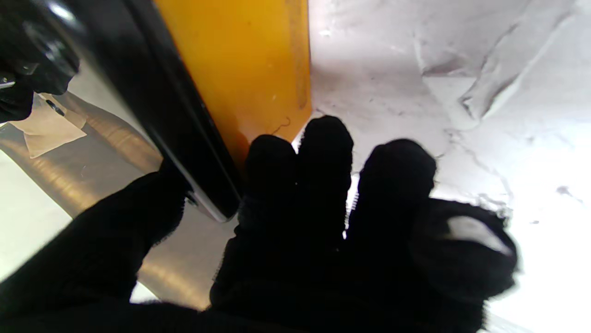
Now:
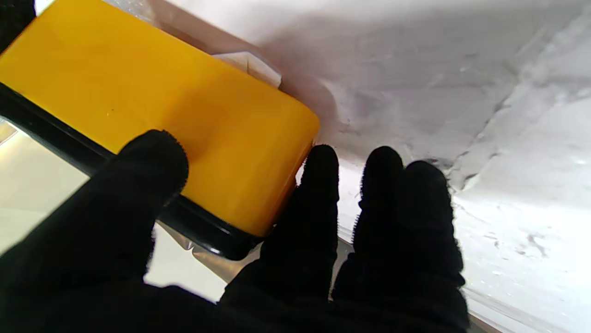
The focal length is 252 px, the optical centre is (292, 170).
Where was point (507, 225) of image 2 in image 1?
[531, 172]
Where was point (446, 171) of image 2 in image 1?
[468, 80]
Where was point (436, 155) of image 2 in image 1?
[461, 45]
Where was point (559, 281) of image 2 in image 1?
[570, 262]
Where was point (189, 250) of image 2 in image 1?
hidden
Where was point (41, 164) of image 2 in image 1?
out of view
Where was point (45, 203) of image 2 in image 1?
out of view
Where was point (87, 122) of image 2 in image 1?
out of view
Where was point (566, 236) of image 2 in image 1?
out of view
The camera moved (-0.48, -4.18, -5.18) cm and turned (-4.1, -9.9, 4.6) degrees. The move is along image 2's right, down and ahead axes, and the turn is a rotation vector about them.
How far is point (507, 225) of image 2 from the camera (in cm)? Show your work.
Same point in image 1: (531, 172)
Lens distortion: small
Corrected for the turn = (531, 172) rotated by (4.1, 9.9, -4.6) degrees = (631, 127)
Shift in x = 631 - 507 = 124 px
Pixels from centre = 631 - 292 = 339 px
Depth = (focal length × move right - pixels from centre × move ahead) / shift = (252 × (-0.48) - 339 × (-5.18)) / 124 = (-120.96 - (-1756.02)) / 124 = 1635.06 / 124 = 13.2 cm
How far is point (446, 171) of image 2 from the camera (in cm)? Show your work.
Same point in image 1: (468, 80)
Lens distortion: small
Corrected for the turn = (468, 80) rotated by (4.1, 9.9, -4.6) degrees = (540, 24)
Shift in y = 24 - 171 = -147 px
Pixels from centre = 24 - 170 = -146 px
Depth = (focal length × move down - pixels from centre × move ahead) / shift = (252 × (-4.18) - (-146) × (-5.18)) / (-147) = (-1053.36 - 756.28) / (-147) = -1809.64 / (-147) = 12.3 cm
